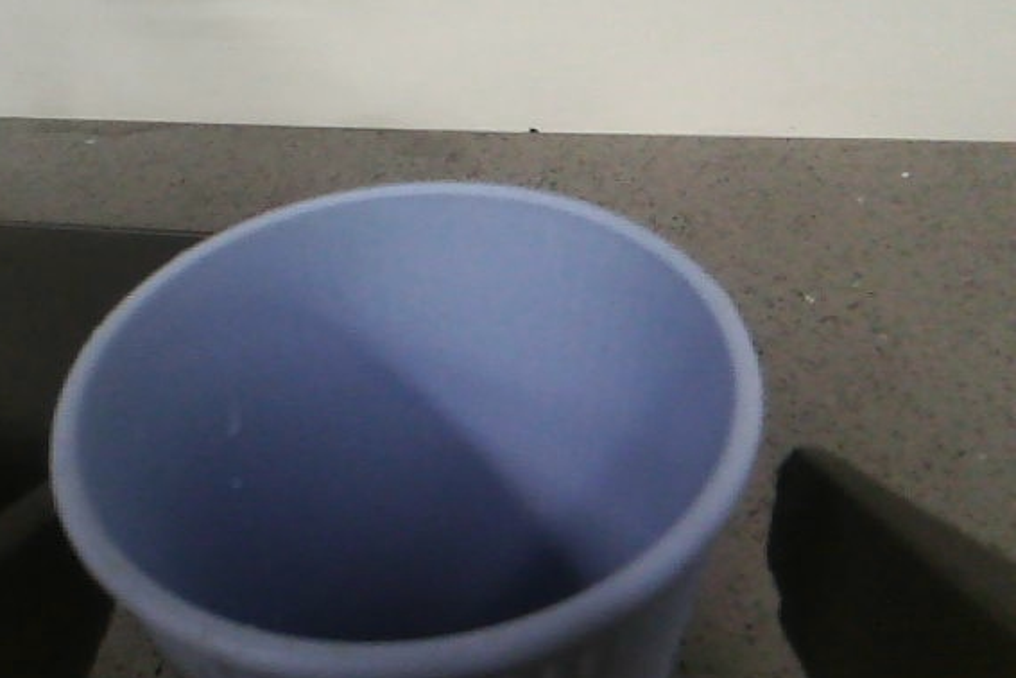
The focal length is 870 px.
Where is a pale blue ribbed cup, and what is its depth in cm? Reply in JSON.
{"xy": [404, 452], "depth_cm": 14.8}
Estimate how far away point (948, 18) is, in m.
0.354
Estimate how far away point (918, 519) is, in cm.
9.5
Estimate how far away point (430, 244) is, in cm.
13.7
